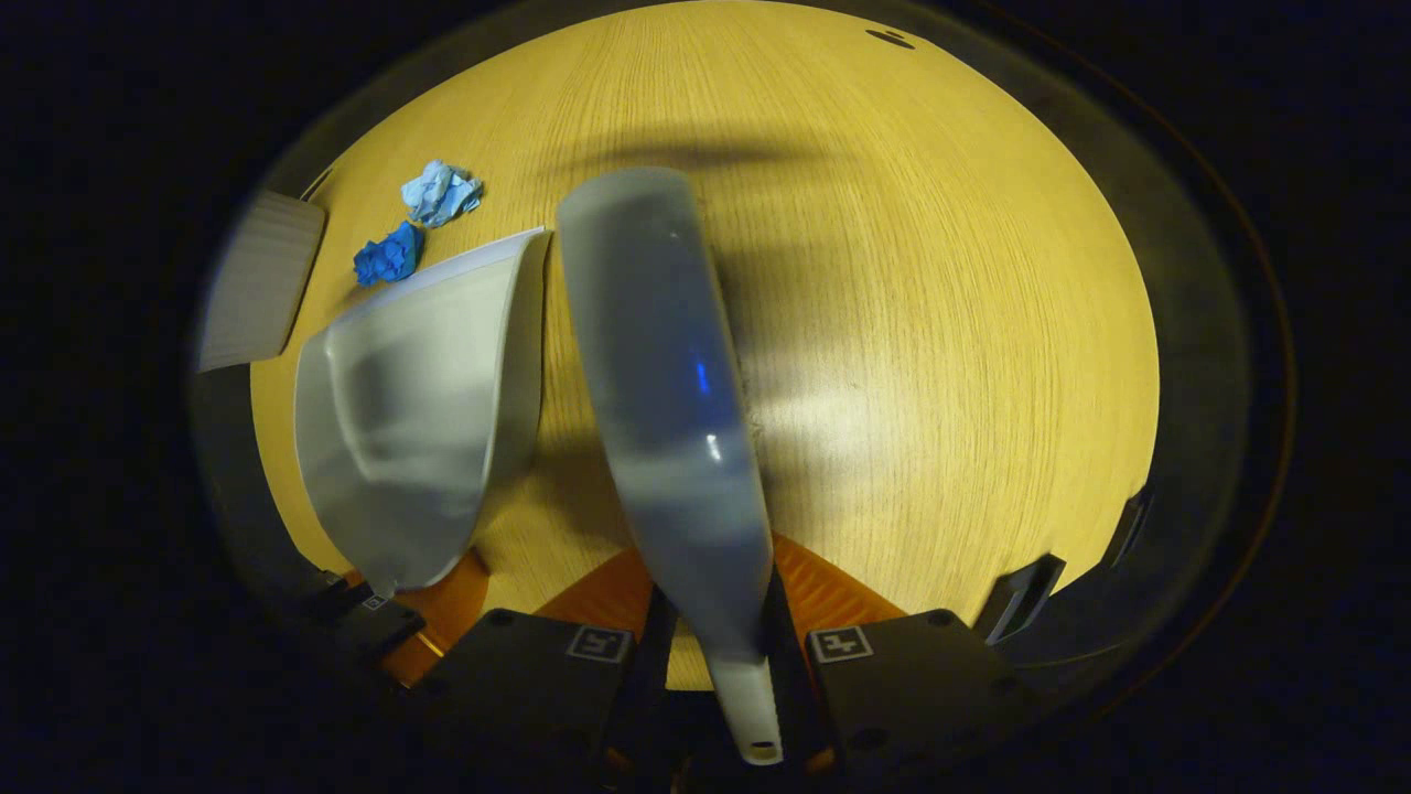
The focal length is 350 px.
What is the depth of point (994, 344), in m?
0.119
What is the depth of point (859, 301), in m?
0.121
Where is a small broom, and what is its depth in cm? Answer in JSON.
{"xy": [661, 375], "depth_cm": 8.0}
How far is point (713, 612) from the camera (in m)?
0.090
